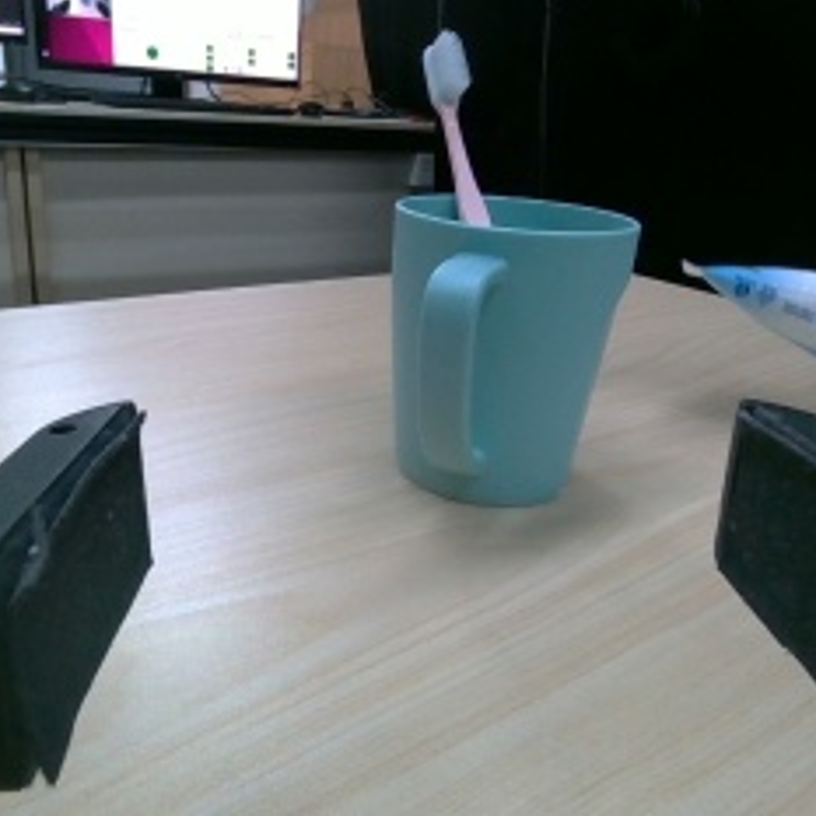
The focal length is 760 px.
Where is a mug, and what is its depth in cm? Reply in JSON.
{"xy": [509, 351], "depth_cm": 24.6}
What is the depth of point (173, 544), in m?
0.24
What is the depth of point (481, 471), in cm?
26.2
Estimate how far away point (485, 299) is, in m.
0.24
